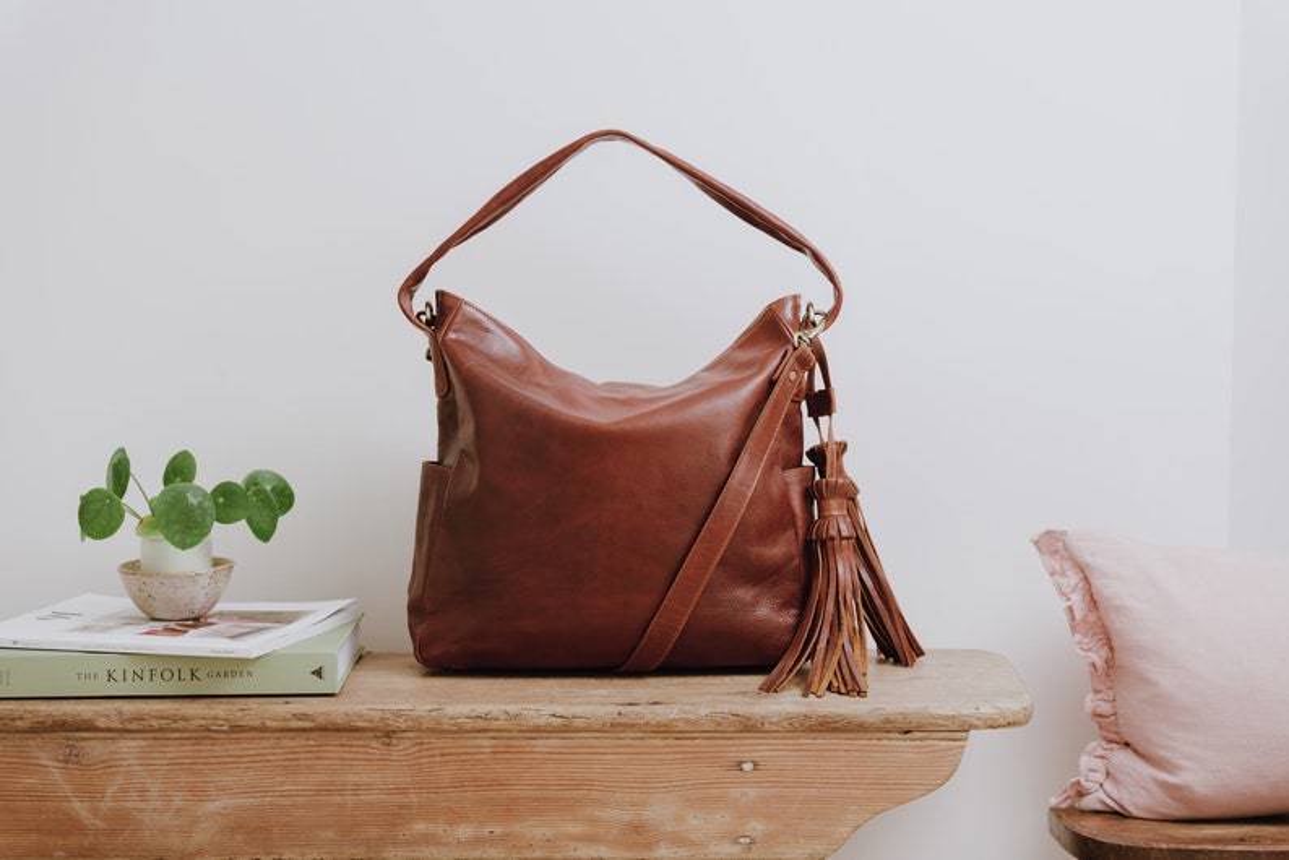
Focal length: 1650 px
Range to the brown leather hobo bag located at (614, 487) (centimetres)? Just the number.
125.3
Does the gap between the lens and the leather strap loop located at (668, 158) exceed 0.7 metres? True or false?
True.
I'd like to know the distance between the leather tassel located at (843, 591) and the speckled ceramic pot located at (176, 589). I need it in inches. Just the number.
20.4
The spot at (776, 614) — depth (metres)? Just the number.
1.274
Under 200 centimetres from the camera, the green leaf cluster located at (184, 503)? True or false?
True.
